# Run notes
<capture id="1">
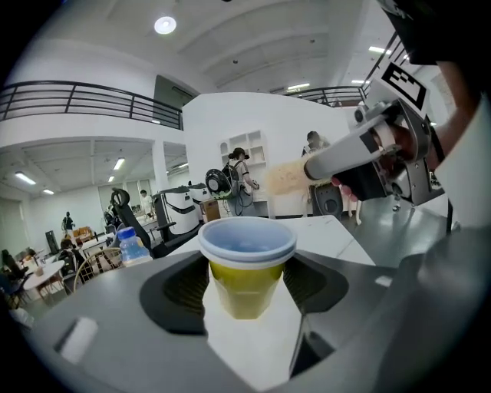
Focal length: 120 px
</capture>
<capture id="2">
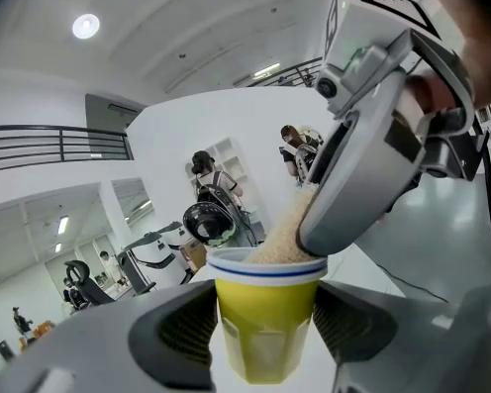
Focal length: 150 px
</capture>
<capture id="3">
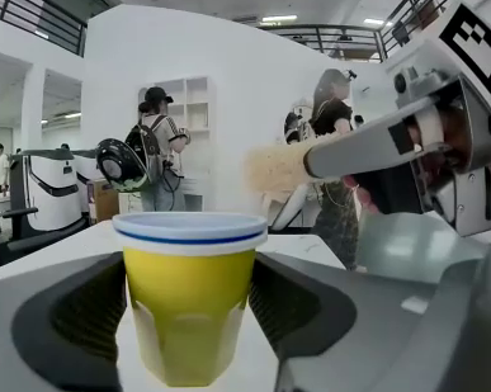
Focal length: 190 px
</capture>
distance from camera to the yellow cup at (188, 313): 0.06m
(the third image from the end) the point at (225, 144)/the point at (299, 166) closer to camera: the point at (299, 166)
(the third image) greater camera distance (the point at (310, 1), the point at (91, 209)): the point at (310, 1)
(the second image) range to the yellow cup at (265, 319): 0.05m
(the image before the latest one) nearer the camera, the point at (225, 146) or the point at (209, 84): the point at (225, 146)
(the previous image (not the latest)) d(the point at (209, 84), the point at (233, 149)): 5.95m
